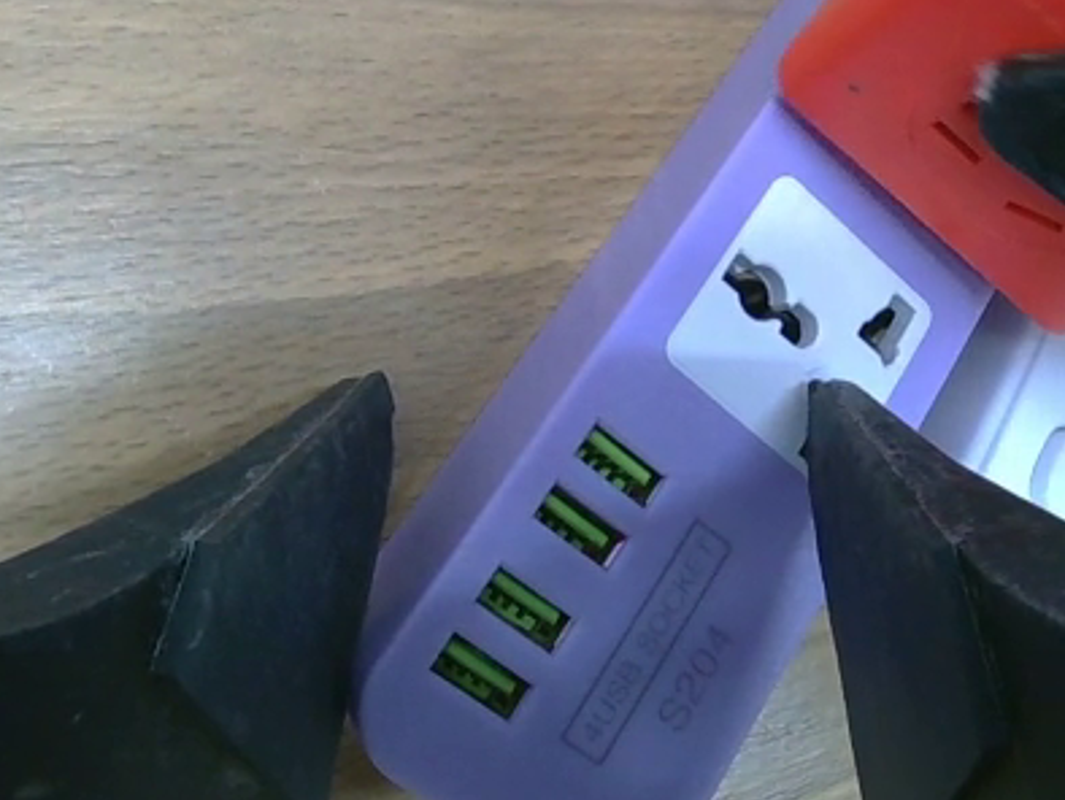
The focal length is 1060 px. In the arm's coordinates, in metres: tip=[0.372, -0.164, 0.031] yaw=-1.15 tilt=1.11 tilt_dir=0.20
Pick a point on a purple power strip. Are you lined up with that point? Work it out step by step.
Purple power strip: at (582, 755)
Where the gripper would land if it went straight down: (598, 400)
Error right in the picture ~ -0.006 m
Error up in the picture ~ -0.045 m
Picture right, in the arm's axes = (cos(yaw), sin(yaw)) = (cos(-1.15), sin(-1.15)) = (0.408, -0.913)
Picture up, in the arm's axes = (-sin(yaw), cos(yaw)) = (0.913, 0.408)
Move = error right * picture right + error up * picture up = -0.006 * (0.408, -0.913) + (-0.045) * (0.913, 0.408) = (-0.044, -0.013) m
Goal = tip + move = (0.372, -0.164) + (-0.044, -0.013) = (0.328, -0.177) m
Distance to move = sqrt((-0.044)**2 + (-0.013)**2) = 0.046 m
Lined up (within 0.02 m)? 0.046 >= 0.02, so no
